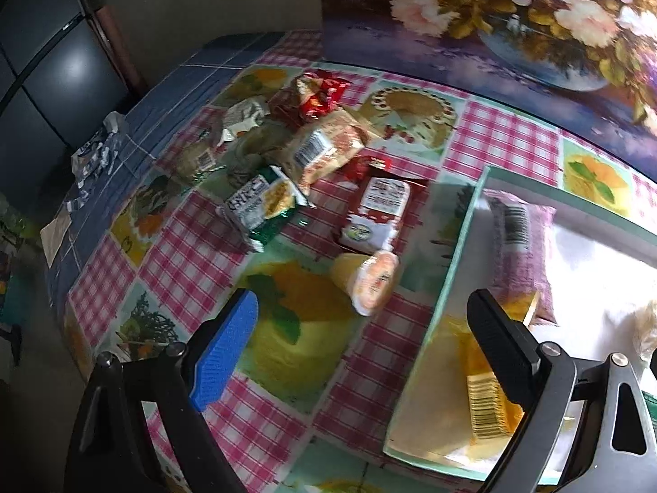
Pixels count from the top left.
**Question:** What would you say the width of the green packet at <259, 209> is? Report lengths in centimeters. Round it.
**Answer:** Around 6 cm across.

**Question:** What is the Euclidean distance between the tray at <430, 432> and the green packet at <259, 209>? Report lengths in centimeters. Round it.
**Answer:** About 22 cm, straight-line.

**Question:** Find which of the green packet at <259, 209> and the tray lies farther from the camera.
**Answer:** The green packet sits farther back.

